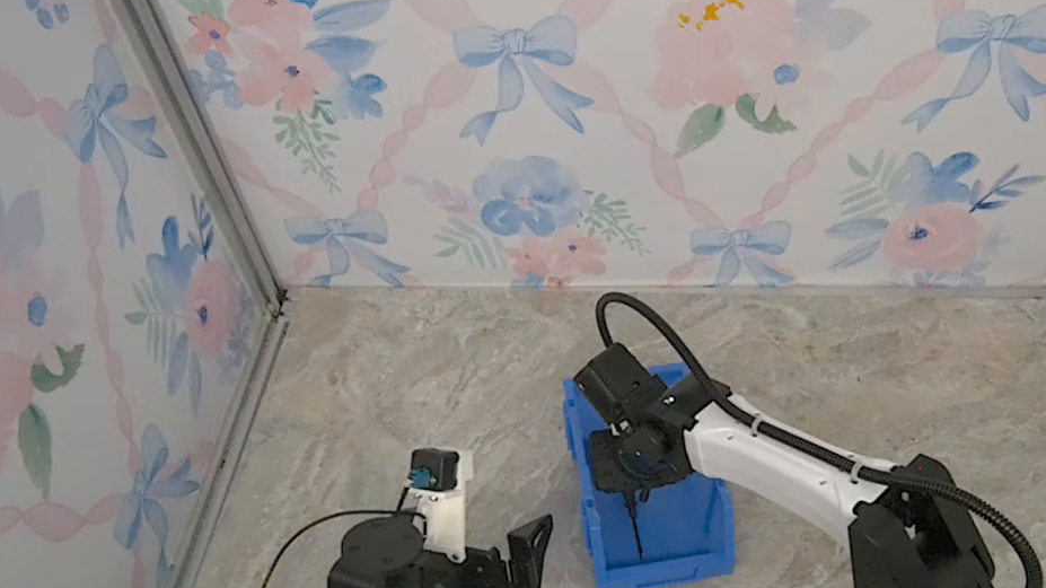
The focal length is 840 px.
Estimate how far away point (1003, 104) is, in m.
1.03
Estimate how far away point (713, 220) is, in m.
1.17
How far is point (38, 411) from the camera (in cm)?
76.3
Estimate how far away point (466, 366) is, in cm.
114.2
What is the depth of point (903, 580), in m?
0.58
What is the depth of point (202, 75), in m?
0.99
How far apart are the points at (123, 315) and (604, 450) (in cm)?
54.2
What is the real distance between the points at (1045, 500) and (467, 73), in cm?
86.1
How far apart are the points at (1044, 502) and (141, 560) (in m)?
1.05
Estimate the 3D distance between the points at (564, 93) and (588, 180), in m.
0.13
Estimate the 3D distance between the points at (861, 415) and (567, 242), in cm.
46.9
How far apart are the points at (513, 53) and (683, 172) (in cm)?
26.5
